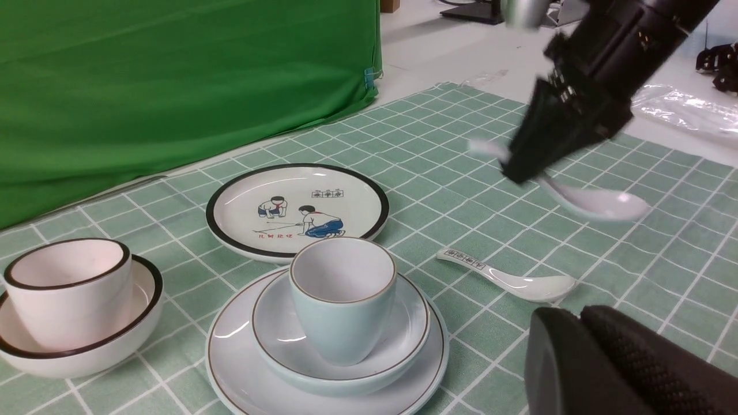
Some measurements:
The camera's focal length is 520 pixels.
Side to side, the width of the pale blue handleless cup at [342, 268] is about 67 mm.
